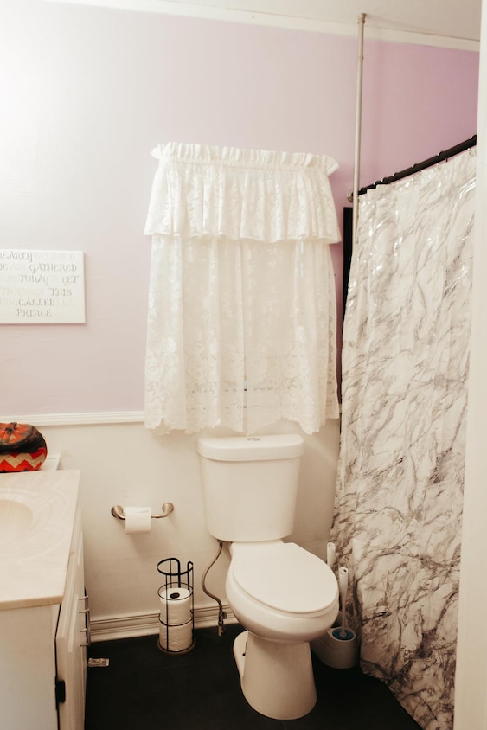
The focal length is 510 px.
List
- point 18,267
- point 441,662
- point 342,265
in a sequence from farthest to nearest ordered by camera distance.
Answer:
point 342,265 > point 18,267 > point 441,662

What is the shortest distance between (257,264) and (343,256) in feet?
1.33

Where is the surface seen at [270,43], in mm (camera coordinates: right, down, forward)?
(108, -1305, 2108)

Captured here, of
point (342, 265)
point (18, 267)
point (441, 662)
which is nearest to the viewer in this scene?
point (441, 662)

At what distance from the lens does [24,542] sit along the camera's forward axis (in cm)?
112

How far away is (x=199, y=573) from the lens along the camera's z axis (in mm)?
2192

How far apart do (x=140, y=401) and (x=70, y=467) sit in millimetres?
379

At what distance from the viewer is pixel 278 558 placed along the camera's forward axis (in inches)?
73.7

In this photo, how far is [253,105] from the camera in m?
2.11

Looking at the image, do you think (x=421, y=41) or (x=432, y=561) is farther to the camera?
(x=421, y=41)

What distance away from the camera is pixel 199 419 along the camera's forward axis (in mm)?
2078

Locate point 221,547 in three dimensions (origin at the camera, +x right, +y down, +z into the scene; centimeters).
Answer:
(-9, 78, 218)

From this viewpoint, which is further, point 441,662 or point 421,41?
point 421,41

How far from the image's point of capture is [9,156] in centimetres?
189

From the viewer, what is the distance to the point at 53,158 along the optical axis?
6.34 ft

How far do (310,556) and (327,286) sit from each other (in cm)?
108

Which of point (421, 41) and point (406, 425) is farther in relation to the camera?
point (421, 41)

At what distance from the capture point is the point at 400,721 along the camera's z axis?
5.53 ft

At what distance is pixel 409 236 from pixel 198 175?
84 centimetres

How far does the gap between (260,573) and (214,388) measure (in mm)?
706

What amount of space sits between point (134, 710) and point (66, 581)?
0.99 meters

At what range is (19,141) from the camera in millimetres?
1894

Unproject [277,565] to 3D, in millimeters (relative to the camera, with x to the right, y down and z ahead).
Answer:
(120, 713, 1815)
